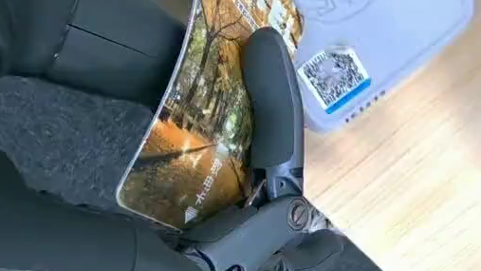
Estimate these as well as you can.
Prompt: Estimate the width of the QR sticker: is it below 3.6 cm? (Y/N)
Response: Y

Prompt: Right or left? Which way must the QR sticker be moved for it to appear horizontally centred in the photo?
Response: left

